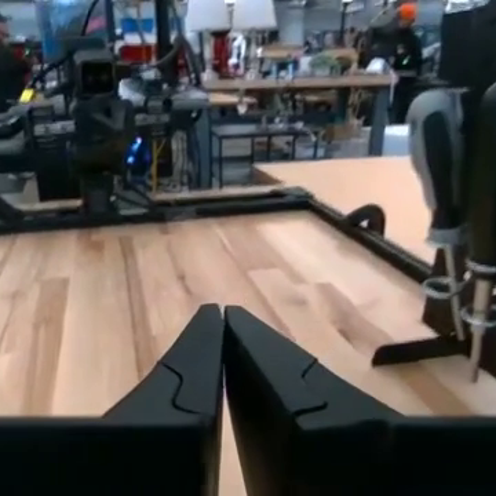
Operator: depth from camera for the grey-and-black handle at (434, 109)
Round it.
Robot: 11 inches
